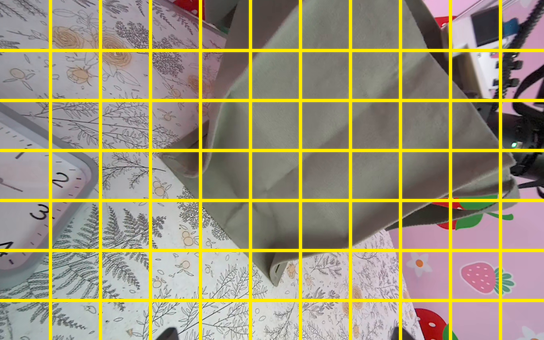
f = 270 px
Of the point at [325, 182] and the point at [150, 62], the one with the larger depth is the point at [150, 62].
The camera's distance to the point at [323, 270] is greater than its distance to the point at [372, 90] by 0.208m.
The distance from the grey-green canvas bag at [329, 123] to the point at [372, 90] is 0.045m.
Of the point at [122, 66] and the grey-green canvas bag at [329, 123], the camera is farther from the point at [122, 66].
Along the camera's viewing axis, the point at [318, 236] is 0.286m out.
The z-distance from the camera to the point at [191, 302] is 0.277m.
